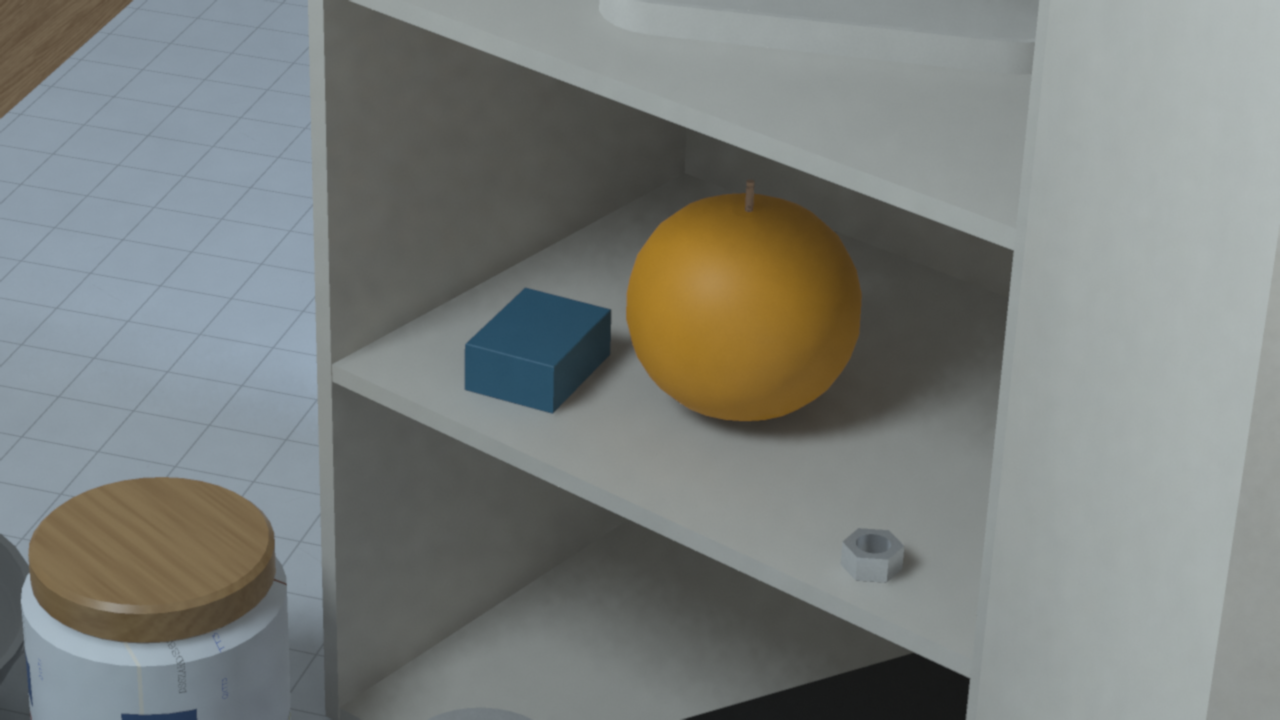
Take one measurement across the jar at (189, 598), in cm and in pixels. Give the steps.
Actual size ≈ 8.7 cm
Edges: (21, 598), (286, 598)
Apparent size = 286 − 21 = 265 px
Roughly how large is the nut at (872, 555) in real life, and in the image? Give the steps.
Actual size ≈ 1.8 cm
Edges: (841, 553), (902, 557)
Apparent size = √((902 − 841)² + (557 − 553)²) = 61 px
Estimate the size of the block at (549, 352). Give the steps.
Actual size ≈ 4.4 cm
Edges: (475, 334), (599, 365)
Apparent size = √((599 − 475)² + (365 − 334)²) = 128 px
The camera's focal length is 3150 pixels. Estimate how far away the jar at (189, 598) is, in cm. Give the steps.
Distance = focal length × actual size / apparent size = 3150 × 8.7 / 265 = 103.4 cm
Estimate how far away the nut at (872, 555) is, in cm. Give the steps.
Distance = focal length × actual size / apparent size = 3150 × 1.8 / 61 = 93.0 cm
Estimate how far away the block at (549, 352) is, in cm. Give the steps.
Distance = focal length × actual size / apparent size = 3150 × 4.4 / 128 = 108.3 cm
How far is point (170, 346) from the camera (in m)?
1.34
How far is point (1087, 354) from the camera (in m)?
0.73
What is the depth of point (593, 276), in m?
1.10
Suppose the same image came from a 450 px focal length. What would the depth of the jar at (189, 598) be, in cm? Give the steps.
Distance = focal length × actual size / apparent size = 450 × 8.7 / 265 = 14.8 cm
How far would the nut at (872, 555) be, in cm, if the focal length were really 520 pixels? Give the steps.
Distance = focal length × actual size / apparent size = 520 × 1.8 / 61 = 15.3 cm
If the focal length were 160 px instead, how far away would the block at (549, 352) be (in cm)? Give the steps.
Distance = focal length × actual size / apparent size = 160 × 4.4 / 128 = 5.5 cm
